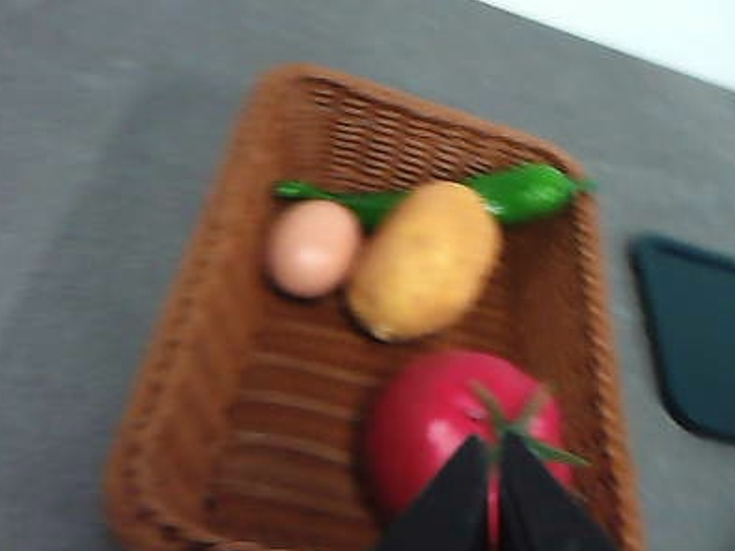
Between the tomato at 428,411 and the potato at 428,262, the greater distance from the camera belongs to the potato.
